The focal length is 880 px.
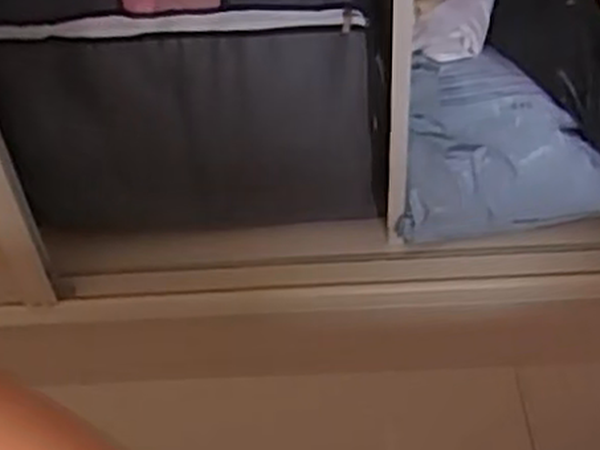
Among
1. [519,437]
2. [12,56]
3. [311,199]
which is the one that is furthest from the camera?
[519,437]

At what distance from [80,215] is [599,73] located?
25.67 inches

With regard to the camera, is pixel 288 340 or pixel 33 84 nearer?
pixel 33 84

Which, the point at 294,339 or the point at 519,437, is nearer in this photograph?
the point at 294,339

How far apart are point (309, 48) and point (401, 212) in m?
0.27

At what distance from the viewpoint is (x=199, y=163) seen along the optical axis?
1.05m

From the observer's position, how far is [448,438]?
1.29 metres

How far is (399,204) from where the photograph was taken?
1.12 metres

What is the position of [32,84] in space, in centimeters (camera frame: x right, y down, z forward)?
(-29.9, -15.8, 99.0)

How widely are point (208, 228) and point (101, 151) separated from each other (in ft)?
0.56

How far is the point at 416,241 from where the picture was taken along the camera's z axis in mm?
1113

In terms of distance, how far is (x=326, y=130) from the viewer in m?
1.00

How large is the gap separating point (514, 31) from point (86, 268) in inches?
24.44

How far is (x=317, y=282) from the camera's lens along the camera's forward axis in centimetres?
109.1

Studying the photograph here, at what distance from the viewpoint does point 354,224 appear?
113.4 centimetres

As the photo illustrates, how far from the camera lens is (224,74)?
38.56 inches

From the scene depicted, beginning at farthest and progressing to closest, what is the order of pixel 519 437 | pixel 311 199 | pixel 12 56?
pixel 519 437 → pixel 311 199 → pixel 12 56

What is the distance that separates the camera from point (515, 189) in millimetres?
1078

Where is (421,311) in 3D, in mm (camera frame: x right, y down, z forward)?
(150, 107, 1082)

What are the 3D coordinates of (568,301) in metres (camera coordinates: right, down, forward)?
(0.329, 0.093, 1.070)

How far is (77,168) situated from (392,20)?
41.3cm

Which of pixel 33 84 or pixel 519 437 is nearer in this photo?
pixel 33 84

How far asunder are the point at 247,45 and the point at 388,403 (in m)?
0.54
